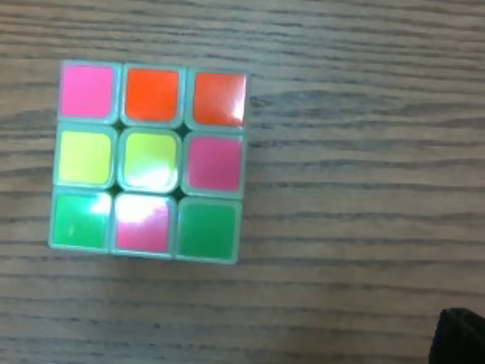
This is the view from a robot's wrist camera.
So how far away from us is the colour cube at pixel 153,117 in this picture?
14.4 centimeters or so.
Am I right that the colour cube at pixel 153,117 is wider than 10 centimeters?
no
